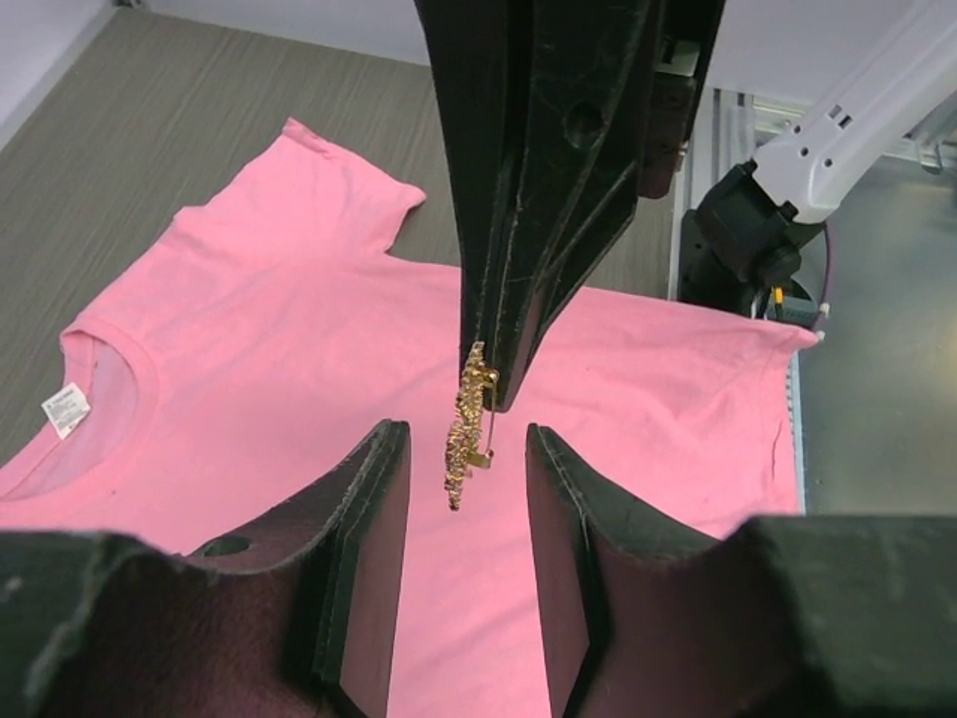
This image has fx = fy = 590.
If the image were mirrored left to right before planning, on which side, left or right, would the cloth located at (266, 332) appear? Right
Cutting the print down the middle and keeping only the left piece, would you still have most of the cloth located at (266, 332)? Yes
